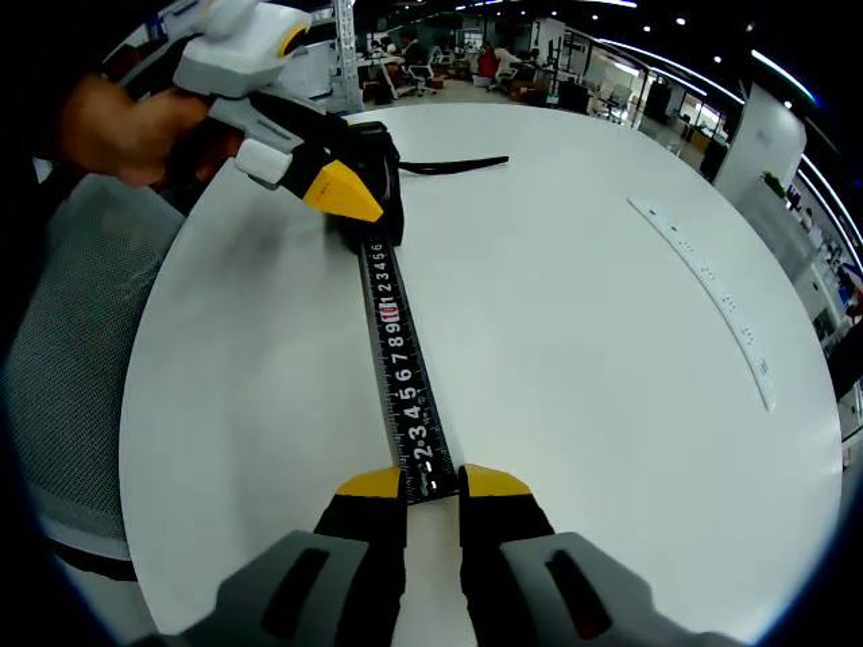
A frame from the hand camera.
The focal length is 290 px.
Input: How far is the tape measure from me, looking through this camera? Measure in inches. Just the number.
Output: 4.8
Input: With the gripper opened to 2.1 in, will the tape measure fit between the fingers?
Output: yes
